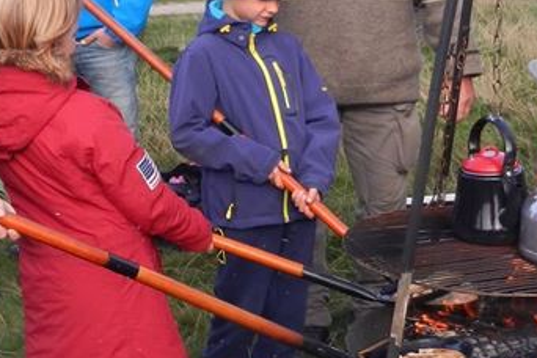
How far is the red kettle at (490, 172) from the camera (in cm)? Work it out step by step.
Endpoints: (499, 116), (482, 244)
Actual span ≈ 37.0 cm
Span in the image = √((499 - 482)² + (244 - 116)²) = 129 px
Focal length ≈ 1030 px
Depth = focal length × actual span / span in the image = 1030 × 37.0 / 129 = 295.4 cm
